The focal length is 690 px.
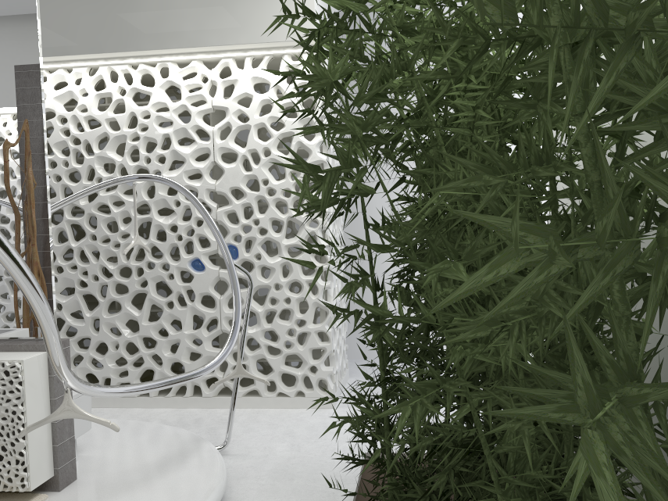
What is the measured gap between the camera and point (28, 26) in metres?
3.96

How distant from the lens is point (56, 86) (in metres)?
7.08

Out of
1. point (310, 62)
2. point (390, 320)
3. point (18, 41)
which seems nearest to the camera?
point (390, 320)

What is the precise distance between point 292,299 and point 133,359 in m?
1.58

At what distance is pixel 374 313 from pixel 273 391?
496 cm

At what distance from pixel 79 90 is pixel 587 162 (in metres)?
6.13

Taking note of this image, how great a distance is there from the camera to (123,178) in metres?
5.58

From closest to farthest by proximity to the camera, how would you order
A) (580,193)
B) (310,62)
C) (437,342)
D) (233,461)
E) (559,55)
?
(559,55), (580,193), (310,62), (437,342), (233,461)

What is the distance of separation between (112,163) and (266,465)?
3.41 meters

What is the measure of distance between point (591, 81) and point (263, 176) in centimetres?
527

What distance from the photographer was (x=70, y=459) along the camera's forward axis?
4040 mm

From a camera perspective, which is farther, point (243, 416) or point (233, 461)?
point (243, 416)

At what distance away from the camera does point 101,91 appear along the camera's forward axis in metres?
6.27

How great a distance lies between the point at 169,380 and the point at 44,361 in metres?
0.71

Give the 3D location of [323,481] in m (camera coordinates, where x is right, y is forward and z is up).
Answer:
(-0.07, 4.36, -1.46)

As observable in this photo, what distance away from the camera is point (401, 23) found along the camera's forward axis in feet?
7.02

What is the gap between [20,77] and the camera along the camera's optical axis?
3979 millimetres

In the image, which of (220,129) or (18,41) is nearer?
(18,41)

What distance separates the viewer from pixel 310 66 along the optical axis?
53.2 inches

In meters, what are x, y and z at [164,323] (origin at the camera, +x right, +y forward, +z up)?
(-1.54, 6.29, -0.66)

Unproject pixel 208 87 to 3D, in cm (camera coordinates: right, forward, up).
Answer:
(-110, 617, 143)

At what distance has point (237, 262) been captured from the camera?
617cm

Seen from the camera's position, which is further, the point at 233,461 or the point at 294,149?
the point at 294,149
